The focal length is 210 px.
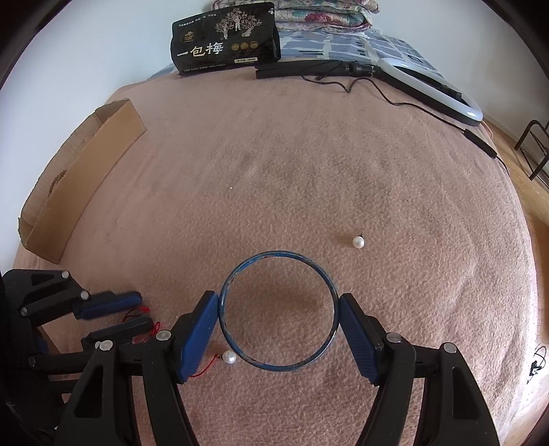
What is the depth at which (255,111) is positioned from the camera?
0.232 metres

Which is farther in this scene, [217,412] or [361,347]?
[217,412]

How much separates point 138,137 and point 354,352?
1.196 feet

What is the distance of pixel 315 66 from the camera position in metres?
0.265

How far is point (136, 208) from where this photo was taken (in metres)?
0.181

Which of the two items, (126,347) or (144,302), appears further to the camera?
(144,302)

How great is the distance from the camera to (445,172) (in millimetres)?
168

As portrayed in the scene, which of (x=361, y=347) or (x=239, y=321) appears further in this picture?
(x=239, y=321)

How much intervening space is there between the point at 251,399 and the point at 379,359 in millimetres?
90

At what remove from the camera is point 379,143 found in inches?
7.45

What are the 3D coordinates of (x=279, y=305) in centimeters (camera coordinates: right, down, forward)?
(0.2, 4.4, 13.2)

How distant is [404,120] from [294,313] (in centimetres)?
27.1

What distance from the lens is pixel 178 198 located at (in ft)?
0.590

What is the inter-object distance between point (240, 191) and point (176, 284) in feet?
0.303

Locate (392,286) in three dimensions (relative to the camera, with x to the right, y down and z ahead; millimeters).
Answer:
(81, 34, 128)

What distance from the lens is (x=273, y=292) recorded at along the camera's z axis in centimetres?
13.6

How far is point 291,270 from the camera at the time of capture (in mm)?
141

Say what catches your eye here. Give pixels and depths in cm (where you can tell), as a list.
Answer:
- thin blue metal bangle [277,311]
- open cardboard box [86,171]
- pink fleece blanket [309,178]: 17.4 cm
